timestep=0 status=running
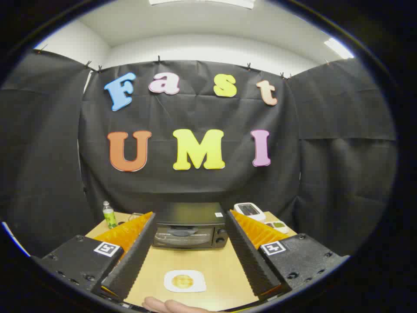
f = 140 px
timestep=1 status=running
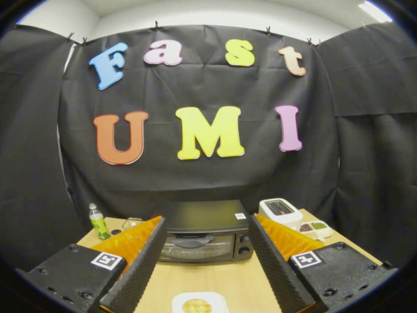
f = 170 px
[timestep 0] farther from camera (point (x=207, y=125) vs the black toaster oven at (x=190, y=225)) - point (x=207, y=125)
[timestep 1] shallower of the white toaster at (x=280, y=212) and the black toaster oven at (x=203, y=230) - the black toaster oven
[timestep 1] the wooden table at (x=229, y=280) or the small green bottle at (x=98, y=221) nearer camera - the wooden table
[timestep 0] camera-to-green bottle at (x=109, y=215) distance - 52.9 centimeters
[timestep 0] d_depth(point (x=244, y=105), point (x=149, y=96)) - 16.4 centimeters
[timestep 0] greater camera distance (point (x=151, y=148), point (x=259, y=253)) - point (x=151, y=148)
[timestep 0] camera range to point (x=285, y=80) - 116.6 centimeters
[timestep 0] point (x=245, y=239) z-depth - 8.7 centimeters
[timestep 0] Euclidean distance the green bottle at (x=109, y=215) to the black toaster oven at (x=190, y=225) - 43.6 centimeters
